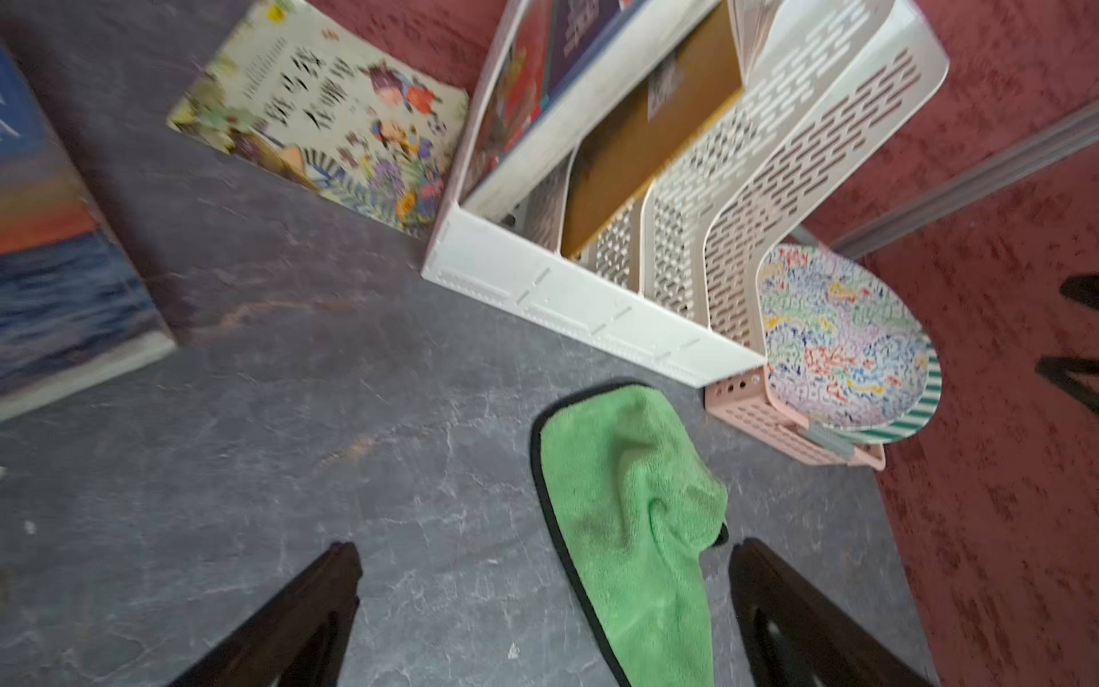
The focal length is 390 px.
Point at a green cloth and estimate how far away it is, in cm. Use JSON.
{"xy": [635, 513], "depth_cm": 31.4}
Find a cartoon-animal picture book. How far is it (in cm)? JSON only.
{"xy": [299, 101], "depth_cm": 32.1}
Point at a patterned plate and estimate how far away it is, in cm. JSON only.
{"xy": [849, 349], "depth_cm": 47.4}
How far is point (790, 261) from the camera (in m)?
0.540
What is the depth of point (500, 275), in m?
0.307
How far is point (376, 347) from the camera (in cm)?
29.0
